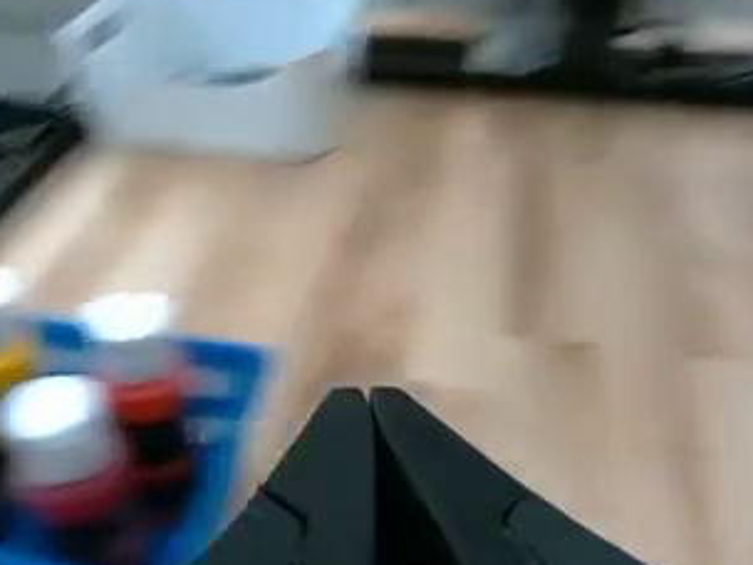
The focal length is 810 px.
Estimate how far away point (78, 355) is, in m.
0.341
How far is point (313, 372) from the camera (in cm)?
39.5
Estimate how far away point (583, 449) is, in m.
0.348
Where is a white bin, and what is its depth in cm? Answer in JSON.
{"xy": [206, 58], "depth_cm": 67.0}
